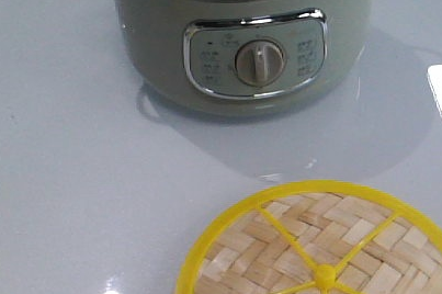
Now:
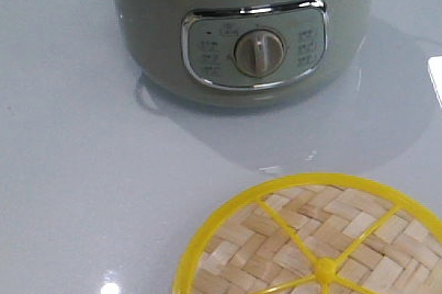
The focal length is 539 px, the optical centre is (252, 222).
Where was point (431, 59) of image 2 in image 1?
[430, 68]
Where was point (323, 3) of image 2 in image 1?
[322, 14]
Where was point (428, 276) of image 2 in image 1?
[426, 283]
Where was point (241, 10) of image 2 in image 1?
[242, 21]
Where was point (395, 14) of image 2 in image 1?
[393, 24]
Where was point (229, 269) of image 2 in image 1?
[230, 275]
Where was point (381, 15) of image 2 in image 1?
[379, 25]
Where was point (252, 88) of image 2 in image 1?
[253, 97]
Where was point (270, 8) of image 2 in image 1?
[270, 19]
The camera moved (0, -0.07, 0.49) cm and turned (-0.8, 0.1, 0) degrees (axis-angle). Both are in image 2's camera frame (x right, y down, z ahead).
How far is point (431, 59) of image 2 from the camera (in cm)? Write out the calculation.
Same point in image 1: (430, 68)
Lens distortion: small
With the camera's turn undone = (430, 68) rotated by (0.8, -0.1, 0) degrees = (430, 60)
Shift in x = 430 - 431 = -1 px, too small to triangulate
Depth ~ 56.3 cm
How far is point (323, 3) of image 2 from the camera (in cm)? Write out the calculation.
Same point in image 1: (322, 14)
Lens distortion: small
With the camera's turn undone = (322, 14) rotated by (0.8, -0.1, 0) degrees = (321, 5)
Shift in x = 321 - 323 = -2 px, too small to triangulate
Depth ~ 43.4 cm
